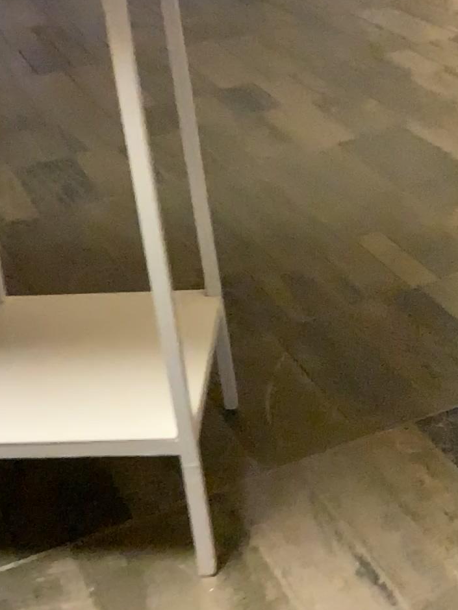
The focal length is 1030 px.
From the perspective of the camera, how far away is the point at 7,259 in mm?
2796

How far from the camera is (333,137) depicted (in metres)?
3.32

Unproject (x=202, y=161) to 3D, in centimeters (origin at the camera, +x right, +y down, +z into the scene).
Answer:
(-9, -45, 324)

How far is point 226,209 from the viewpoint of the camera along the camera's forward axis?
294cm

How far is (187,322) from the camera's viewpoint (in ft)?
6.37

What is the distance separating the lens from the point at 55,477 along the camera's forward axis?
79.3 inches

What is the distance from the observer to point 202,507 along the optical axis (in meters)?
1.76

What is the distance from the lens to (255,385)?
87.5 inches

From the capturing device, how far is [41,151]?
3.39 metres

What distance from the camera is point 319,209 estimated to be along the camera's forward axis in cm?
289

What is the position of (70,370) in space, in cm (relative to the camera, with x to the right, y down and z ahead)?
(-28, 11, 182)

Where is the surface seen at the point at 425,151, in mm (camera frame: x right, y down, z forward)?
(615, -478, 3184)
